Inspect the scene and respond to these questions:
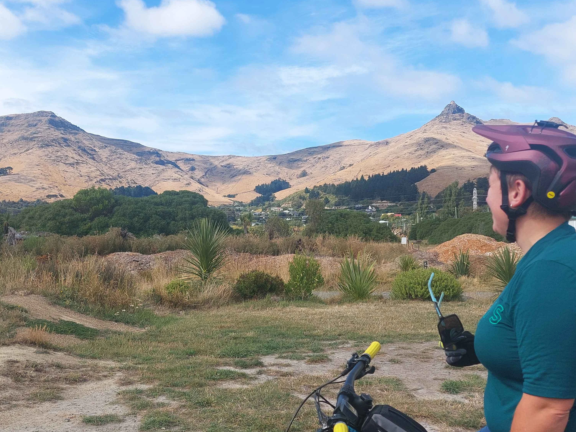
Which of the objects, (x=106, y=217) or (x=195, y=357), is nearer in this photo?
(x=195, y=357)

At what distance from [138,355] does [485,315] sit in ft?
23.4

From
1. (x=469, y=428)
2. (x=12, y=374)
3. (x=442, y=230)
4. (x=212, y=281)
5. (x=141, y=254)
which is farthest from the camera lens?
(x=442, y=230)

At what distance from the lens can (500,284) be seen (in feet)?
51.3

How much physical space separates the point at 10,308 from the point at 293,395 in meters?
5.85

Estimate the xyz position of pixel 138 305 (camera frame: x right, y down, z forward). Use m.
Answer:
(-3.37, 2.02, 12.27)

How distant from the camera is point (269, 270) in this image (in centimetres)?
1853

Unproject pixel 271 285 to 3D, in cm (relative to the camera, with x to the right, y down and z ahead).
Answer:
(-45, 189, 1484)

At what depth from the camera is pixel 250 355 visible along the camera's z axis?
319 inches

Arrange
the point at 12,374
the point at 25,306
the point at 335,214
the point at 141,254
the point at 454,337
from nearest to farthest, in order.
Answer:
1. the point at 454,337
2. the point at 12,374
3. the point at 25,306
4. the point at 141,254
5. the point at 335,214

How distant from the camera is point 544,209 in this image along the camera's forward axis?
1.67 metres

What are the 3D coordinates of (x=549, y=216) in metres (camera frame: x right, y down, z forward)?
(0.78, 0.00, 1.67)

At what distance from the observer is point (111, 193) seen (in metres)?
57.0

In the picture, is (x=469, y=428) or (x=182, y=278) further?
(x=182, y=278)

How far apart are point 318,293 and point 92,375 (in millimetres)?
9775

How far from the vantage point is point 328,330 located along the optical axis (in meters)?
10.2

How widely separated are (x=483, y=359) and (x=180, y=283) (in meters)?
12.7

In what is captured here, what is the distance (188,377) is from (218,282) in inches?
305

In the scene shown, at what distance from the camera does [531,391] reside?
147 cm

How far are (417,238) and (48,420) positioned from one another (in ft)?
191

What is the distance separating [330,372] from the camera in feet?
23.2

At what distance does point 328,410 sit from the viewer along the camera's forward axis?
5.56m

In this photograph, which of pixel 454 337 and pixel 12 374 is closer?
pixel 454 337
